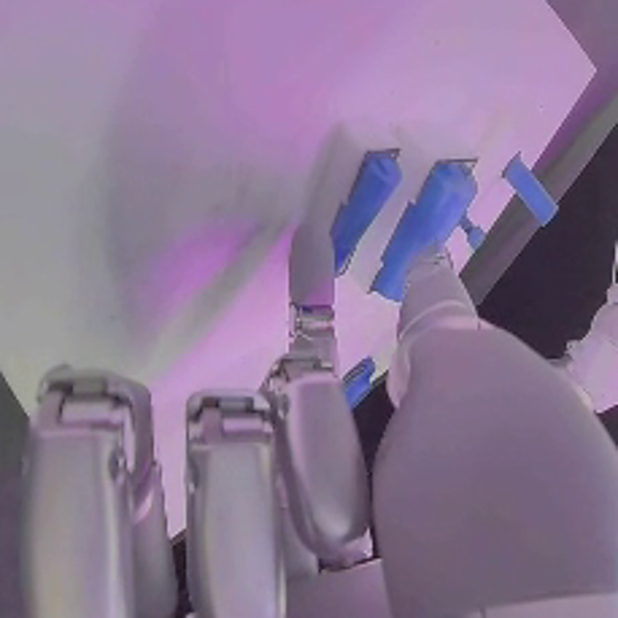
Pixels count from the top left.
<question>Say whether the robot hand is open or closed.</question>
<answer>The hand is partly open, with its index finger and thumb extended and apart.</answer>
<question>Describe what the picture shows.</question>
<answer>A grey robotic hand reaches toward several blue pieces on and around a pale surface tinted pink and purple.</answer>
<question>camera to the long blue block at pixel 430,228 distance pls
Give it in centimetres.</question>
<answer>Roughly 14.5 cm from the viewpoint.</answer>
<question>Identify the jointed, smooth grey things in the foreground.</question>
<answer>They are the fingers of a robotic hand.</answer>
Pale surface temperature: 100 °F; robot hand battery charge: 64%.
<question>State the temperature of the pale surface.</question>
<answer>100 °F</answer>
